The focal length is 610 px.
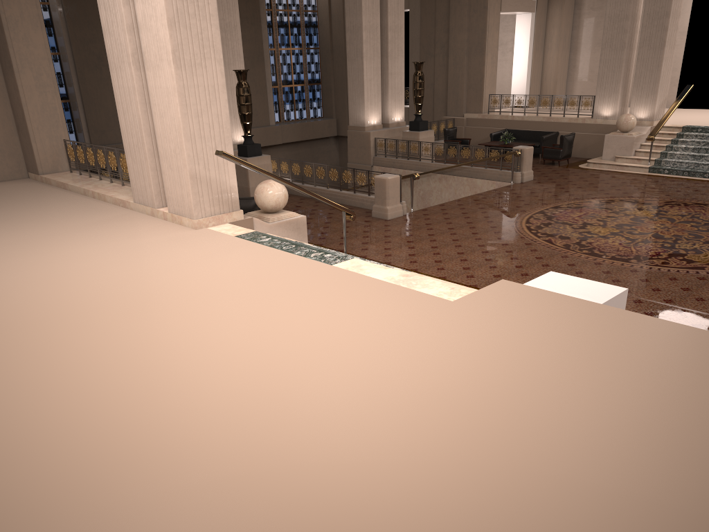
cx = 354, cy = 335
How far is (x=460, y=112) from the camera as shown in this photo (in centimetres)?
2105

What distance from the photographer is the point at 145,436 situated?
351 centimetres

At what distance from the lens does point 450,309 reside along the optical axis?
512 centimetres

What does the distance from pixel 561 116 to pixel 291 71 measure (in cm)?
1107

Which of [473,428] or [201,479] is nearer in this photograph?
[201,479]

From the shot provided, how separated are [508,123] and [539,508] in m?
19.0

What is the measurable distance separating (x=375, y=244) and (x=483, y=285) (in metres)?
2.61

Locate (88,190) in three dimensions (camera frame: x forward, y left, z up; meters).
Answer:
(10.09, 4.39, 2.40)

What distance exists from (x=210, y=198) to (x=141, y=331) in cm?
348

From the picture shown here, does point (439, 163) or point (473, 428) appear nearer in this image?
point (473, 428)

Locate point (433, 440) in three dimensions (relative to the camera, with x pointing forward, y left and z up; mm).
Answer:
(3370, -438, -579)

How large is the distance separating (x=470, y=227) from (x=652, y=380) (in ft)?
25.4

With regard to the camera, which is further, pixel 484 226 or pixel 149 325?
pixel 484 226

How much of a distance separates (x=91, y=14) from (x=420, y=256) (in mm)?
14832

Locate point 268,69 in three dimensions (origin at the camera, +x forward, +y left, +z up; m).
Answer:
(22.95, 3.22, 10.02)

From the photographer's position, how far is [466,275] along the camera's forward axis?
29.0 feet

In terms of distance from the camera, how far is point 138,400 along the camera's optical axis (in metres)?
3.90

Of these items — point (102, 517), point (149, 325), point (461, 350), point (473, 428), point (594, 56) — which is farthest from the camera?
point (594, 56)

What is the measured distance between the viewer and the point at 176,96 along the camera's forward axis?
7256 millimetres

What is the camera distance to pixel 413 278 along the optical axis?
19.3 feet

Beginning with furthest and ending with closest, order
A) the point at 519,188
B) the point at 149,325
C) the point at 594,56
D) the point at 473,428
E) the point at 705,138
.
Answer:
the point at 594,56, the point at 705,138, the point at 519,188, the point at 149,325, the point at 473,428

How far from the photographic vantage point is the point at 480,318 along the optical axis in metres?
4.91

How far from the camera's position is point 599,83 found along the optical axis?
17381mm
